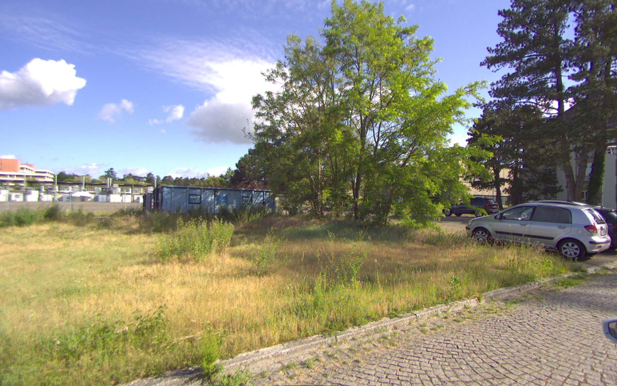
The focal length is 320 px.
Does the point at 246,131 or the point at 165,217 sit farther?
the point at 246,131

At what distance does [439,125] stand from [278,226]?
658cm

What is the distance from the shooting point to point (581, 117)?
21979 millimetres

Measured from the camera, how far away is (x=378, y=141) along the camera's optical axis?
1468 centimetres

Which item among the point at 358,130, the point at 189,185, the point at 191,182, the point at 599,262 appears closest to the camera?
the point at 599,262

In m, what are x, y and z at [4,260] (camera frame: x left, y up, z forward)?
(6.30, -1.28, 6.50)

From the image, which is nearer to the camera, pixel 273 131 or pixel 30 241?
pixel 30 241

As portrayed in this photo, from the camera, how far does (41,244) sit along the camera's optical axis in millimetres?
8654

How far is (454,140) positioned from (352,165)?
4.33m

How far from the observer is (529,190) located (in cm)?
4807

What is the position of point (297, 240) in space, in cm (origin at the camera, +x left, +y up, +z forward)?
(40, -133, 972)

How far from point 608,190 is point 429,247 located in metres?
52.7

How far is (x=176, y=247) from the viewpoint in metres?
6.98

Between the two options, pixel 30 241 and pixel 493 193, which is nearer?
pixel 30 241

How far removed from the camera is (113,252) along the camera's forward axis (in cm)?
768

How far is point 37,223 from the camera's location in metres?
11.6

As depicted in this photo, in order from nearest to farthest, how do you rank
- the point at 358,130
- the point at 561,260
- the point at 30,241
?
the point at 561,260, the point at 30,241, the point at 358,130

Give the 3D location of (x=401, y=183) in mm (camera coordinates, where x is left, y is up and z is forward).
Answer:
(-3151, 399, 10946)

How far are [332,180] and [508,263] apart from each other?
7.95 meters

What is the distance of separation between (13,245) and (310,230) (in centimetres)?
834

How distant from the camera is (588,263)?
26.5 ft

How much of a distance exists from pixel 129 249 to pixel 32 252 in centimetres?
198

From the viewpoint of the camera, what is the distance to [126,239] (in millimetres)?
9560
